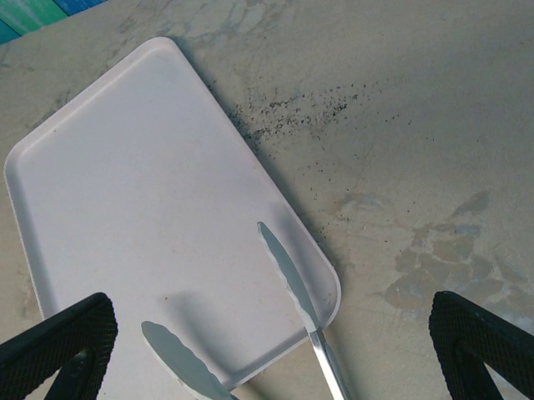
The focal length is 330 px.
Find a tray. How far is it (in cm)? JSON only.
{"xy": [139, 192], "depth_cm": 35.0}
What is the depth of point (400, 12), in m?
0.324
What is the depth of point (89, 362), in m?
0.084
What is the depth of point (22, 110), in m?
0.452
